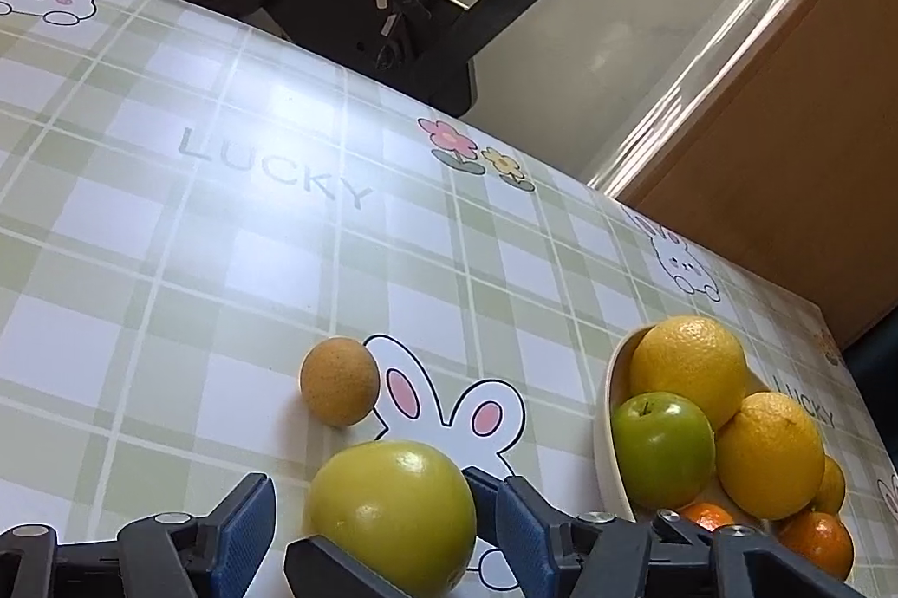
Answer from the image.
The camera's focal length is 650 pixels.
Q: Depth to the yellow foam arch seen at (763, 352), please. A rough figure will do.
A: no yellow foam arch in this image
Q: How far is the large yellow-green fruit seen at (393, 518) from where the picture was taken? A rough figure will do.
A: 141 millimetres
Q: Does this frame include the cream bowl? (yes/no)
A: yes
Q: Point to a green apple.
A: (662, 449)
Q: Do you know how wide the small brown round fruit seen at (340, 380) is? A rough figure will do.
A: 25 millimetres
